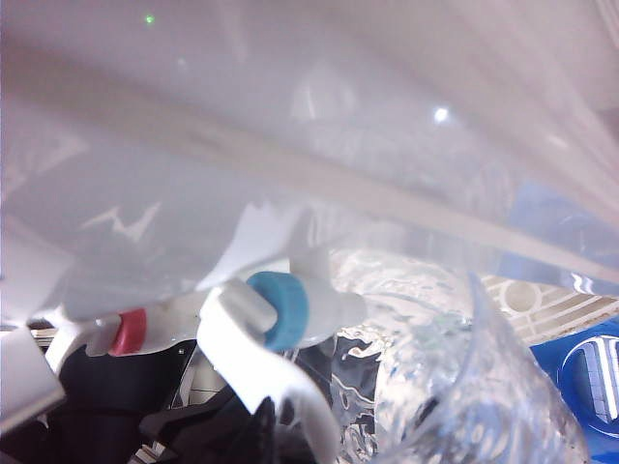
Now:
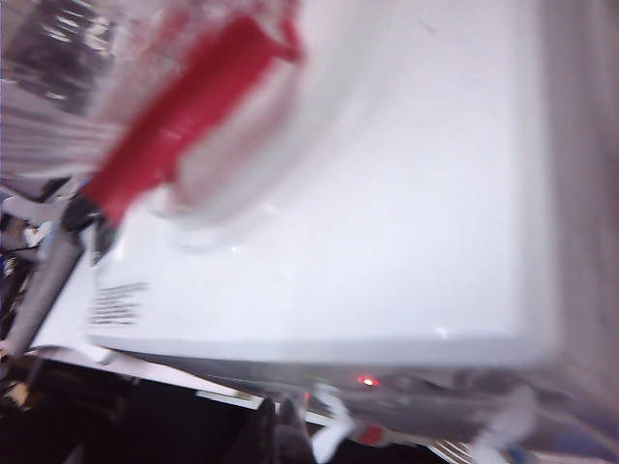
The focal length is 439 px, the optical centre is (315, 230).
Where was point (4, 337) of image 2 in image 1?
out of view
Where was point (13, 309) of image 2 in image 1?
out of view
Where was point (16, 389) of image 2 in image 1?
out of view
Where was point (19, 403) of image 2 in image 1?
out of view
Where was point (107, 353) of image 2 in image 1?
out of view
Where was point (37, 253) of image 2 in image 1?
out of view
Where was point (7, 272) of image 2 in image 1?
out of view
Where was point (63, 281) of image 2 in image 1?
out of view
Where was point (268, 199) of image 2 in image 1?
out of view
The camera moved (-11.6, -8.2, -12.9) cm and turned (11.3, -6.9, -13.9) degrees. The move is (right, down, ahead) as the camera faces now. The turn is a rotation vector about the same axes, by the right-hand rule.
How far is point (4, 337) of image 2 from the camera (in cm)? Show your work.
Match in image 1: out of view, so can't triangulate
Depth ≈ 149.3 cm
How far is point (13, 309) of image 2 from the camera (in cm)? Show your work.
Match in image 1: out of view, so can't triangulate
Depth ≈ 159.1 cm
